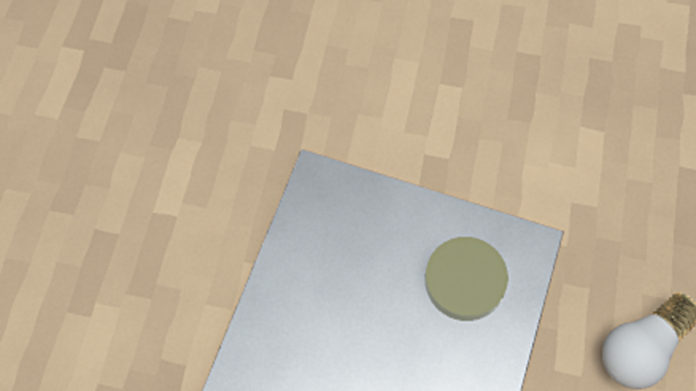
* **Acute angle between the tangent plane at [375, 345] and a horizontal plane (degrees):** 0
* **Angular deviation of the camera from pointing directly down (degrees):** 22
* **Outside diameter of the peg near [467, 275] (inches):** 1.1
